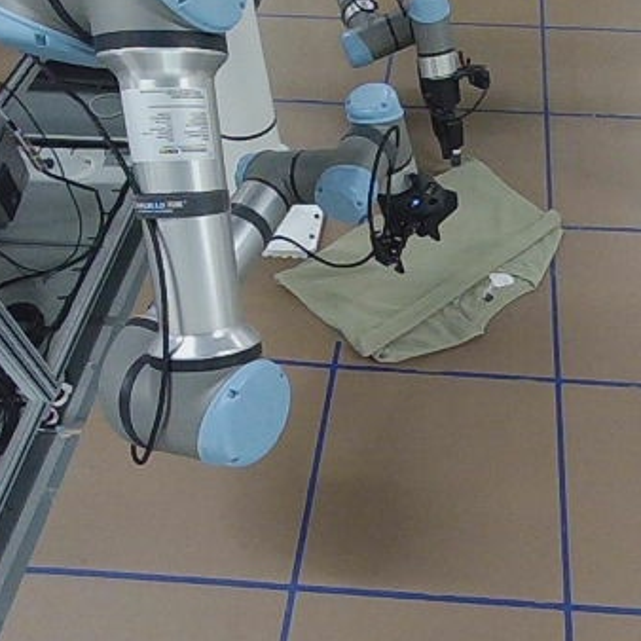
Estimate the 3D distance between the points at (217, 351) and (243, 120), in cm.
71.1
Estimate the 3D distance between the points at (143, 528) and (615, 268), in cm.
98.5
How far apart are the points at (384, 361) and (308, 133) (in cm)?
70.2
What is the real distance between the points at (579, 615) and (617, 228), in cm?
82.4
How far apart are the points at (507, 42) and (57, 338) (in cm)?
160.5
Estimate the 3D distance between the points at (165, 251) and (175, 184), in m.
0.063
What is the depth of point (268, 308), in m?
1.323
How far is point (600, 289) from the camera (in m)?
1.367
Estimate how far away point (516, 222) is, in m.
1.461
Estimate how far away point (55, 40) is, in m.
0.642
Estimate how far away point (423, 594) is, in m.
1.016
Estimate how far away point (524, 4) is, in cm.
200.2
